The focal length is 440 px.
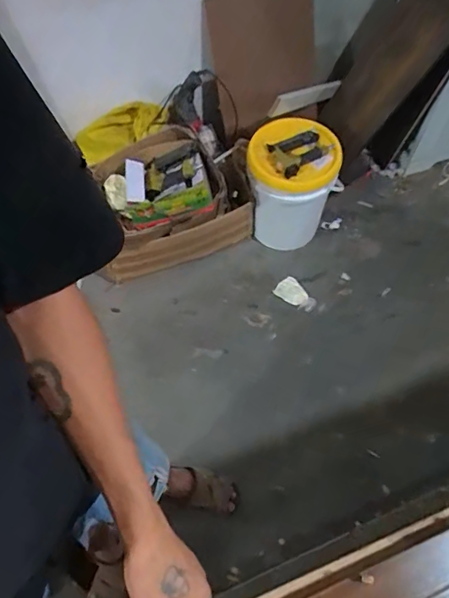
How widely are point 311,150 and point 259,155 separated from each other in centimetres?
16.5

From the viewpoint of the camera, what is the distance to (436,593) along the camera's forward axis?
40.6 cm

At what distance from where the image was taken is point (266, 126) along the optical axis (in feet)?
4.763

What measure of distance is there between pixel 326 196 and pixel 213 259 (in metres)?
0.470

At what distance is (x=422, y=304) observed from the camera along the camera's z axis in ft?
5.066

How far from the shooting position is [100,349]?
39.3 centimetres

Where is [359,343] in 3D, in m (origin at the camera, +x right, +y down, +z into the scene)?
(0.445, 0.146, 1.459)

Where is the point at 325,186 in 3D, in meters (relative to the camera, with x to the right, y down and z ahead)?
(0.308, -0.343, 1.344)

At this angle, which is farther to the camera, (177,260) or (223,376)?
(177,260)

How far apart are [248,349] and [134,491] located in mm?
1073

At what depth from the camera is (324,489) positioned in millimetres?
1278

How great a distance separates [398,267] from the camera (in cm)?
161.0

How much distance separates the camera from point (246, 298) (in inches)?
61.03

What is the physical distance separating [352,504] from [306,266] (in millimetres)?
797

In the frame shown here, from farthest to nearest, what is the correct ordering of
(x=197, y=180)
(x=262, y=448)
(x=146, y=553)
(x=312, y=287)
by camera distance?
(x=312, y=287) > (x=262, y=448) > (x=197, y=180) > (x=146, y=553)

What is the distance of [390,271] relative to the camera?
5.279 feet

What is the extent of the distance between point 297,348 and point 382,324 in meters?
0.325

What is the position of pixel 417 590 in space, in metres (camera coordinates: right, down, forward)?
(0.179, 0.270, 0.408)

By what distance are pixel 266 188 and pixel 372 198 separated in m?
0.591

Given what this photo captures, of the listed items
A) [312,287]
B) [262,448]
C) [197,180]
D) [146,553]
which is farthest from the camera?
[312,287]

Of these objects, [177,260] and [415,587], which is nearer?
[415,587]

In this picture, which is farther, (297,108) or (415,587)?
(297,108)

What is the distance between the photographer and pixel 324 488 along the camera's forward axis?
127.8 cm
